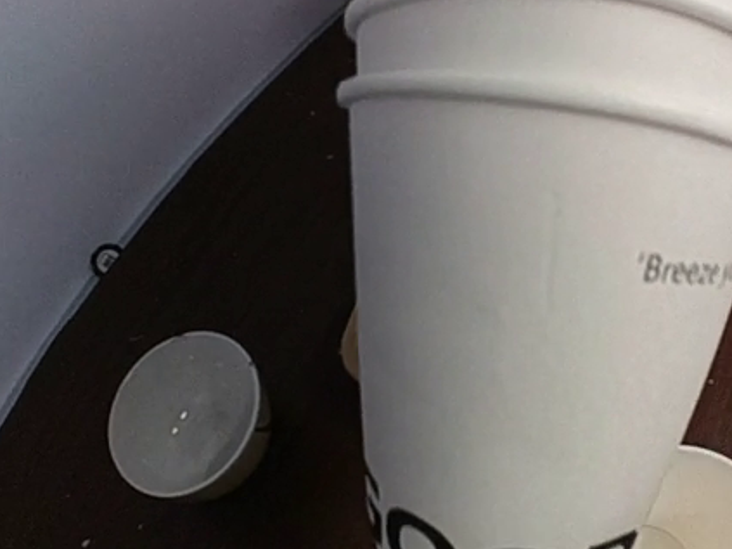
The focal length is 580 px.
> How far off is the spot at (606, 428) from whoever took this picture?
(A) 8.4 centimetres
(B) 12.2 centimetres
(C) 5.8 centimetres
A
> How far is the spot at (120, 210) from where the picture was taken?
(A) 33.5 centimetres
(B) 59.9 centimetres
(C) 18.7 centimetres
B
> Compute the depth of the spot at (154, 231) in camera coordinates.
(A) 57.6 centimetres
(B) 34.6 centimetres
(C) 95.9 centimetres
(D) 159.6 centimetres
A
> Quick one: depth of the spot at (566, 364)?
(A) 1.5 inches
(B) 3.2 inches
B
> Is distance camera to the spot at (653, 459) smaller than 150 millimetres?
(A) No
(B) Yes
B
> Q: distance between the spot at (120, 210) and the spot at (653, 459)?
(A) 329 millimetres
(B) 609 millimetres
B
